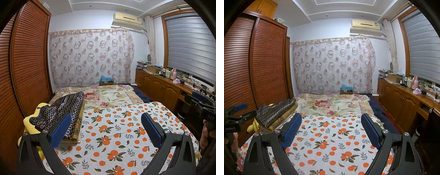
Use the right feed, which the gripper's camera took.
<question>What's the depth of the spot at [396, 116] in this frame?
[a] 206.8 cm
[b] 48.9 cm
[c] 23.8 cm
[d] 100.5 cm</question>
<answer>d</answer>
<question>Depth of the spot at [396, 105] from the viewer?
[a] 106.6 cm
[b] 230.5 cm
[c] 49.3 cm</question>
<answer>a</answer>
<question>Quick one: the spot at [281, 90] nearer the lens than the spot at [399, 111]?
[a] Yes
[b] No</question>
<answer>b</answer>
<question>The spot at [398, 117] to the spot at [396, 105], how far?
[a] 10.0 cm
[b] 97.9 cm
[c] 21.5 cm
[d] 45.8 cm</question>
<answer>c</answer>
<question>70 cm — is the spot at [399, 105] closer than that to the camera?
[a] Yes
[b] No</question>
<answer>b</answer>
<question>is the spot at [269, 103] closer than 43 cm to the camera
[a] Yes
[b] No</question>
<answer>b</answer>
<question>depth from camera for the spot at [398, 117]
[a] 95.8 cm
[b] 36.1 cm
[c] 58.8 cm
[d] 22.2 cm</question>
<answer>a</answer>
